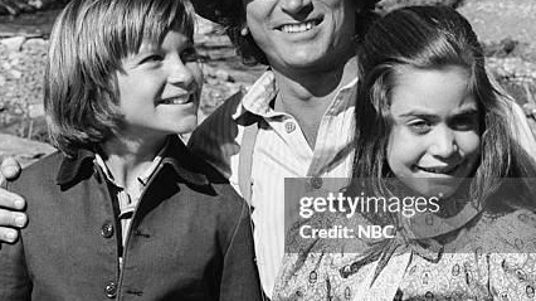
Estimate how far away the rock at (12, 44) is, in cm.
1020.3
